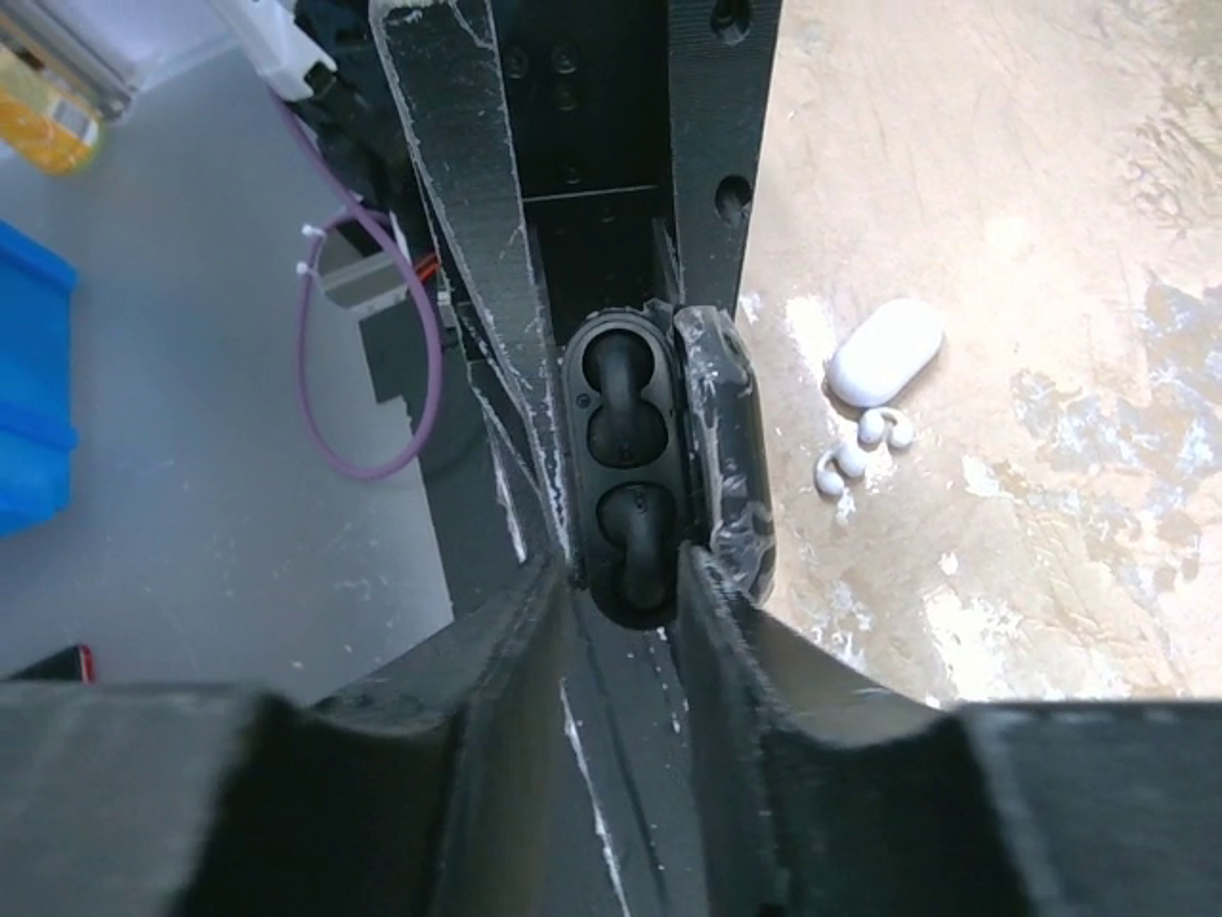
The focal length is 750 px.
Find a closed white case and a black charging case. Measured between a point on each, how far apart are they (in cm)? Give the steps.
Closed white case: pixel (884, 352), depth ~ 38.9 cm
Black charging case: pixel (631, 459), depth ~ 15.3 cm
Difference in the image plane ~ 14.6 cm
Depth difference = 38.9 - 15.3 = 23.6 cm
Distance = sqrt(difference in the image plane**2 + depth difference**2) = sqrt(14.6**2 + 23.6**2) = 27.8 cm
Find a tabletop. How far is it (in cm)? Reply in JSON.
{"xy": [1030, 230], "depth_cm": 41.5}
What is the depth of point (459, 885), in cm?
6.6
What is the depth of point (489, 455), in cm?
44.5
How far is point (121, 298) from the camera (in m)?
0.558
